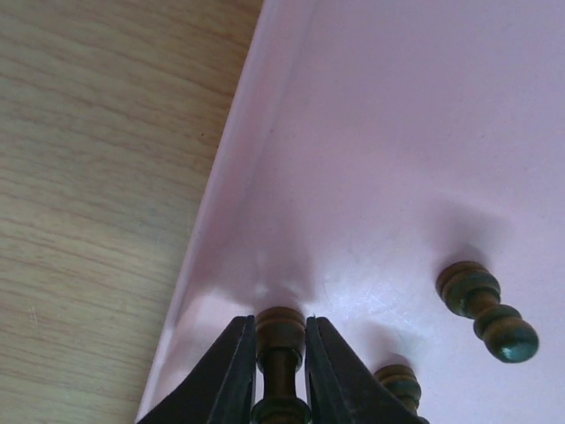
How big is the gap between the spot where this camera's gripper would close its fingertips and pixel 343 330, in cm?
2.5

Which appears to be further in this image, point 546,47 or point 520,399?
point 520,399

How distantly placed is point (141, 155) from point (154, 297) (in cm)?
4.5

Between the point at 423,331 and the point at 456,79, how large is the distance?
0.08 metres

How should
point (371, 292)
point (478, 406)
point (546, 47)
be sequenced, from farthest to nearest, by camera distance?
point (478, 406) → point (371, 292) → point (546, 47)

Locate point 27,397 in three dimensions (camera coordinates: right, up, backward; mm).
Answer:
(-91, -66, -124)

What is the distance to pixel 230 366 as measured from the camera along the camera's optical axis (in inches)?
2.59

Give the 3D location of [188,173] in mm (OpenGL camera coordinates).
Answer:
(-24, 11, -91)

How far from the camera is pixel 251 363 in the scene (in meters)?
0.09

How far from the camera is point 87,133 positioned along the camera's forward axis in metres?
0.09

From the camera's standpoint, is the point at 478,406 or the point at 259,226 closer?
the point at 259,226

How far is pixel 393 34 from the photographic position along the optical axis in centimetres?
7.7

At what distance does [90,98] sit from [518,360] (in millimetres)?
120

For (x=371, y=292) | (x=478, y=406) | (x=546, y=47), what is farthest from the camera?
(x=478, y=406)

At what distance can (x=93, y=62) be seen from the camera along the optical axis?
0.08 metres

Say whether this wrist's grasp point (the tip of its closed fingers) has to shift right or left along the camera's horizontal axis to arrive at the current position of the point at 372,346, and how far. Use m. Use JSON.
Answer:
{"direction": "right", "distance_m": 0.030}

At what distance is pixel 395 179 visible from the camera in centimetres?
9.0

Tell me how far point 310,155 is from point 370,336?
6.3cm

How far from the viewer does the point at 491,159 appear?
3.48 inches

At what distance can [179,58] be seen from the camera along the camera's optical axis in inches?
3.16

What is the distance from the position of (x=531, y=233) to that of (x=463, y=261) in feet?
0.07

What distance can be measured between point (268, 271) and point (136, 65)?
6.3cm

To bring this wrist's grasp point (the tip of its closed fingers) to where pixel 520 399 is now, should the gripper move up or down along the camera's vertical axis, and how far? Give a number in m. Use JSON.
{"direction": "down", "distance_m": 0.033}

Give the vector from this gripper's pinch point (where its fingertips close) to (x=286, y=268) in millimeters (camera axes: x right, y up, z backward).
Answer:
(1, 19, -5)

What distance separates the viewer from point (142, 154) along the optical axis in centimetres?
8.9

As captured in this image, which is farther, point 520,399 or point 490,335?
point 520,399

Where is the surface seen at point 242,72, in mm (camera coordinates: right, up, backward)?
(-8, 32, -78)
